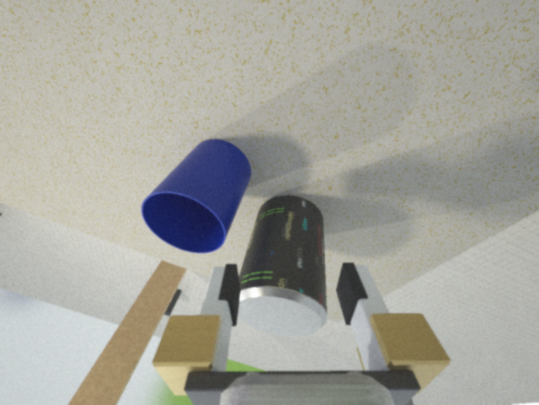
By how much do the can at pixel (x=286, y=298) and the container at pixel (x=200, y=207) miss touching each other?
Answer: 0.026 m.
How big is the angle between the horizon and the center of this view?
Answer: 49 degrees.
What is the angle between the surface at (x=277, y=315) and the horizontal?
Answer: 0 degrees.
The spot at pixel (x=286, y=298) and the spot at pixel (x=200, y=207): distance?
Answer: 0.121 m.
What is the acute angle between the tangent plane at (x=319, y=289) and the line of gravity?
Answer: 0 degrees.
